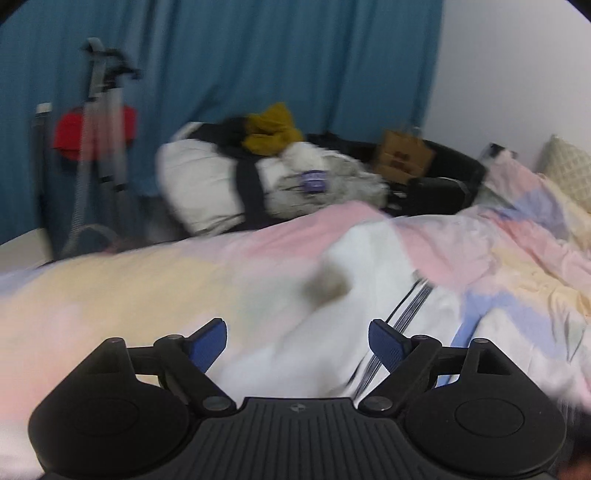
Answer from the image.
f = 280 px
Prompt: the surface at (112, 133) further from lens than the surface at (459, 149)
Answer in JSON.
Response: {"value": false}

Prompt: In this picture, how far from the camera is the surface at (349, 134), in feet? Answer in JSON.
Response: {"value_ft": 5}

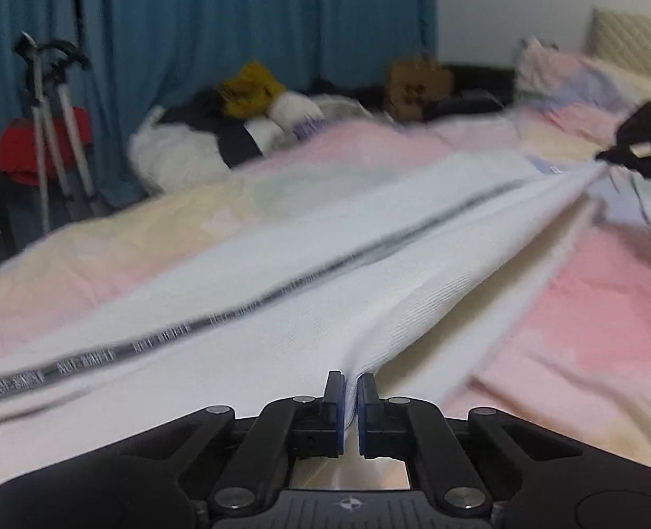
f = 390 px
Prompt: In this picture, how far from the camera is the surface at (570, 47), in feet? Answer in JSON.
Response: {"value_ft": 4}

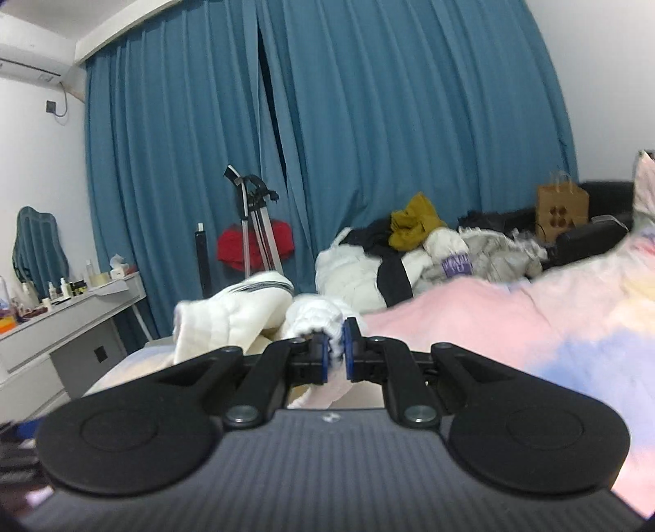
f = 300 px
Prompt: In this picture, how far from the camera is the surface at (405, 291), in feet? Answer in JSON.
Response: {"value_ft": 3}

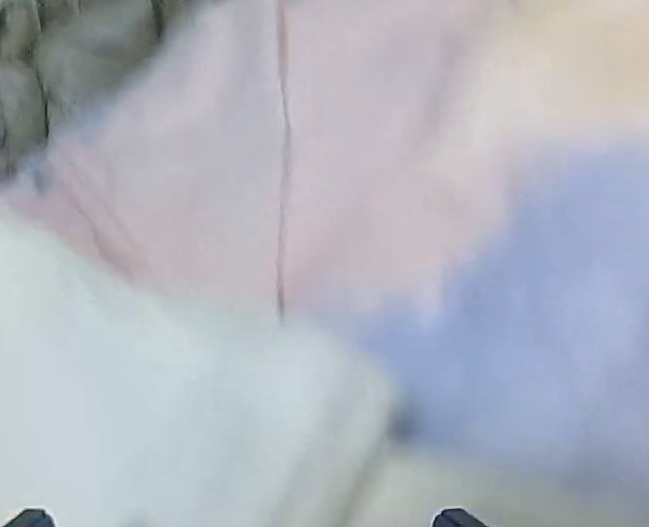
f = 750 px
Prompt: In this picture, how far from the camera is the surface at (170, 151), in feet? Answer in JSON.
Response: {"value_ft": 1}

